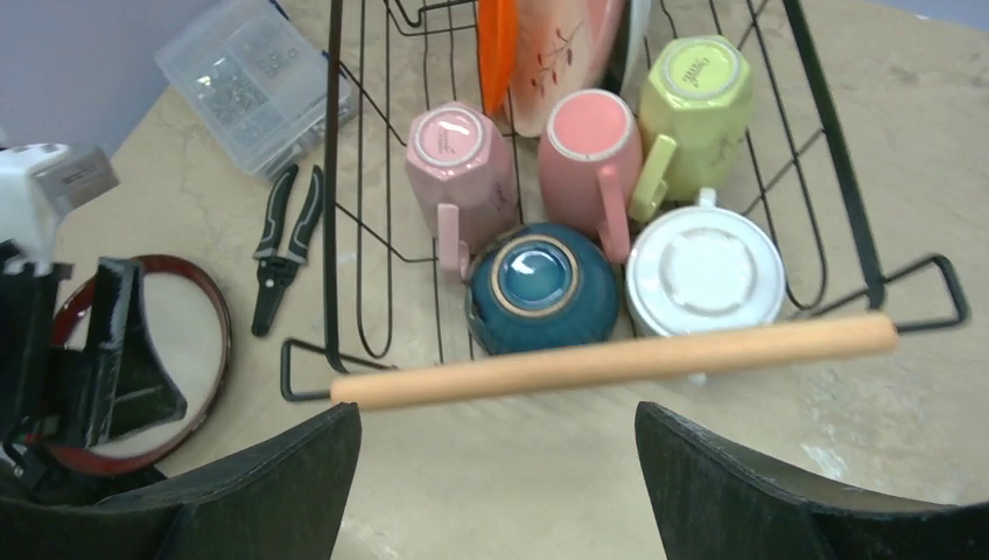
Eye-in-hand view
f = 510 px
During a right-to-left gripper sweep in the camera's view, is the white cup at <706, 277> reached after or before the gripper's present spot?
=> Before
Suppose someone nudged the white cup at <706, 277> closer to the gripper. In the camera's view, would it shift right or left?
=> Left
